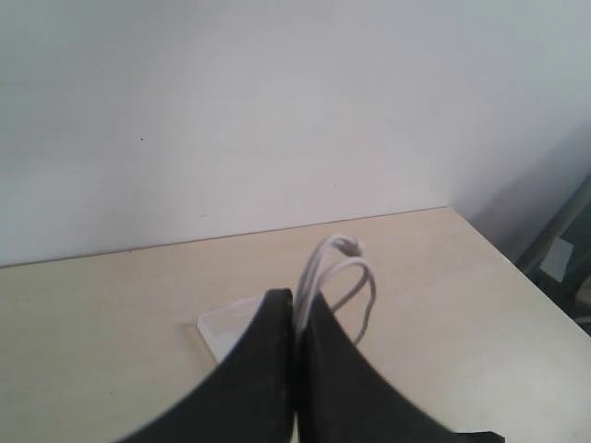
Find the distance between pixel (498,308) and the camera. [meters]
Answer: 0.707
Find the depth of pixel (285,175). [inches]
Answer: 24.8
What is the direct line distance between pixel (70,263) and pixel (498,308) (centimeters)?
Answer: 61.0
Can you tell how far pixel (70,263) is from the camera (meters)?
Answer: 0.541
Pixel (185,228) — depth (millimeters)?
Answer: 606
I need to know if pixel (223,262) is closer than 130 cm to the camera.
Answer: yes
